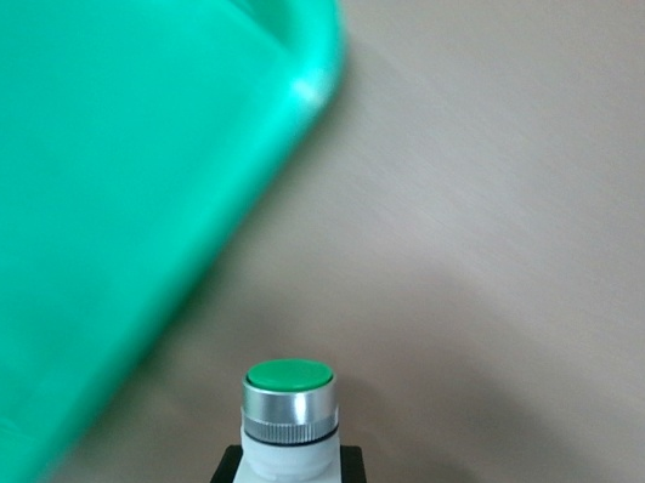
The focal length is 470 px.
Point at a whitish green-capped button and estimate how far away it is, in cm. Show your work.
Location: (289, 399)
Opposite edges: (243, 402), (335, 402)
Size in the image = 335 - 243 = 92 px
True size ≈ 2.5 cm
Depth = focal length * true size / size in the image = 470 * 2.5 / 92 = 12.8 cm
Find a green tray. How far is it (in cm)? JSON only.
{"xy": [108, 134], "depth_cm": 20.2}
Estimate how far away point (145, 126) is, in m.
0.199
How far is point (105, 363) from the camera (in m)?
0.190
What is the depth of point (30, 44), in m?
0.206
